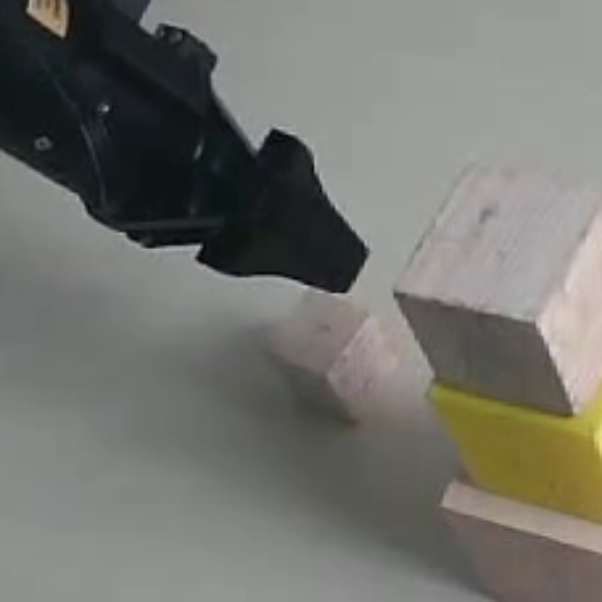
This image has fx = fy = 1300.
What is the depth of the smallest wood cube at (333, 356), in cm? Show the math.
Actual size ≈ 5.2 cm
Edge pixels: (283, 322), (377, 387)
Apparent size = √((377 - 283)² + (387 - 322)²) = 114 px
Depth = focal length · actual size / apparent size = 1300 · 5.2 / 114 = 59.3 cm
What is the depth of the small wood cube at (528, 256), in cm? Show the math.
Actual size ≈ 6.8 cm
Edge pixels: (487, 397), (552, 179)
Apparent size = √((552 - 487)² + (397 - 179)²) = 227 px
Depth = focal length · actual size / apparent size = 1300 · 6.8 / 227 = 38.9 cm
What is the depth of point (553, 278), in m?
0.356
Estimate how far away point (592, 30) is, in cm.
69.2
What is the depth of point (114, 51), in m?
0.434
